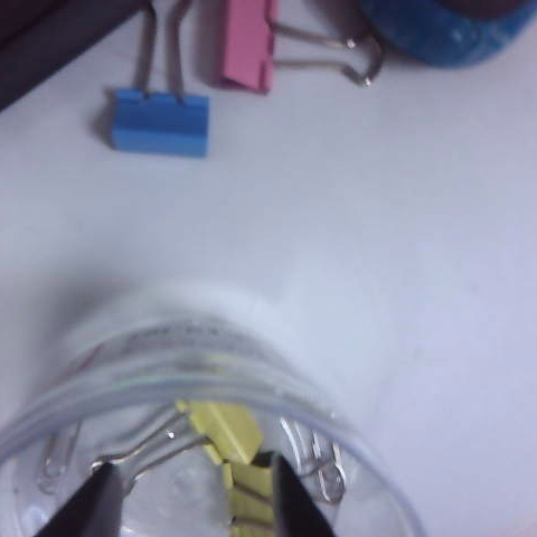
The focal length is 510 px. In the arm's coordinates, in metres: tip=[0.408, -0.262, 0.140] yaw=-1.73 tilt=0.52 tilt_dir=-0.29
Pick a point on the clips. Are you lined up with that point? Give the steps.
Clips: pixel (228, 431)
Spot straight below the gripper: (200, 403)
Error right in the picture: about 0.008 m
Error up in the picture: about -0.007 m
Picture right, in the arm's axes = (cos(yaw), sin(yaw)) = (cos(-1.73), sin(-1.73)) = (-0.159, -0.987)
Picture up, in the arm's axes = (-sin(yaw), cos(yaw)) = (0.987, -0.159)
Move = error right * picture right + error up * picture up = 0.008 * (-0.159, -0.987) + (-0.007) * (0.987, -0.159) = (-0.008, -0.007) m
Goal = tip + move = (0.408, -0.262) + (-0.008, -0.007) = (0.400, -0.269) m
Length of the move = sqrt((-0.008)^2 + (-0.007)^2) = 0.011 m
Lined up (within 0.02 m)? 0.011 < 0.02, so yes
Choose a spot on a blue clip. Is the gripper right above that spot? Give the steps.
Blue clip: pixel (161, 122)
Spot straight below the gripper: (200, 403)
Error right in the picture: about -0.013 m
Error up in the picture: about 0.078 m
Picture right, in the arm's axes = (cos(yaw), sin(yaw)) = (cos(-1.73), sin(-1.73)) = (-0.159, -0.987)
Picture up, in the arm's axes = (-sin(yaw), cos(yaw)) = (0.987, -0.159)
Move = error right * picture right + error up * picture up = -0.013 * (-0.159, -0.987) + 0.078 * (0.987, -0.159) = (0.079, 0.000) m
Goal = tip + move = (0.408, -0.262) + (0.079, 0.000) = (0.487, -0.262) m
Length of the move = sqrt(0.079^2 + 0.000^2) = 0.079 m
Lined up (within 0.02 m)? 0.079 >= 0.02, so no
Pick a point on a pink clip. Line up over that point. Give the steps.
Pink clip: pixel (250, 45)
Spot straight below the gripper: (200, 403)
Error right in the picture: about 0.011 m
Error up in the picture: about 0.101 m
Picture right, in the arm's axes = (cos(yaw), sin(yaw)) = (cos(-1.73), sin(-1.73)) = (-0.159, -0.987)
Picture up, in the arm's axes = (-sin(yaw), cos(yaw)) = (0.987, -0.159)
Move = error right * picture right + error up * picture up = 0.011 * (-0.159, -0.987) + 0.101 * (0.987, -0.159) = (0.098, -0.027) m
Goal = tip + move = (0.408, -0.262) + (0.098, -0.027) = (0.506, -0.289) m
Length of the move = sqrt(0.098^2 + (-0.027)^2) = 0.102 m
Lined up already (within 0.02 m)? 0.102 >= 0.02, so no
